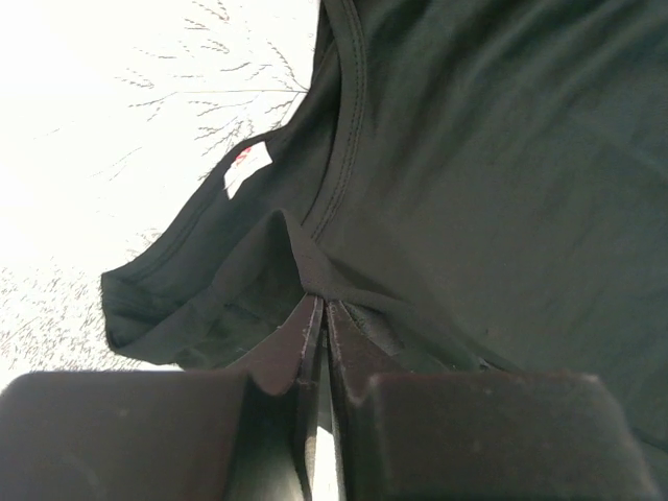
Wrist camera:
**Question:** Can you measure the small white neck label located at (248,157) to pixel (264,230)? Reply in plain English.
**Answer:** Between the small white neck label located at (248,157) and pixel (264,230), the distance is 4.2 cm.

**Question:** Estimate the camera's range to pixel (264,230). Reply in plain English.
**Answer:** The distance between the lens and pixel (264,230) is 23.6 cm.

**Question:** From the camera, how far is the black t-shirt located at (501,157)? Reply in plain English.
**Answer:** The distance between the lens and the black t-shirt located at (501,157) is 24.1 cm.

**Question:** Find the real distance, not the image one, between pixel (414,215) and the black t-shirt located at (501,157). Reply in plain English.
**Answer:** The estimated distance from the black t-shirt located at (501,157) to pixel (414,215) is 6.1 cm.

**Question:** Camera distance of the small white neck label located at (248,157)? Reply in plain English.
**Answer:** Seen from the camera, the small white neck label located at (248,157) lies at a depth of 23.3 cm.

**Question:** Guess how far pixel (104,215) is from the lens. Reply in plain English.
**Answer:** In this image, the depth of pixel (104,215) is roughly 23.6 cm.

**Question:** What's the depth to pixel (240,279)? Reply in plain English.
**Answer:** From the lens, pixel (240,279) is about 24.1 cm away.

**Question:** What depth does the camera see pixel (320,251) at? Reply in plain English.
**Answer:** Measured from the camera, pixel (320,251) is 24.5 cm away.

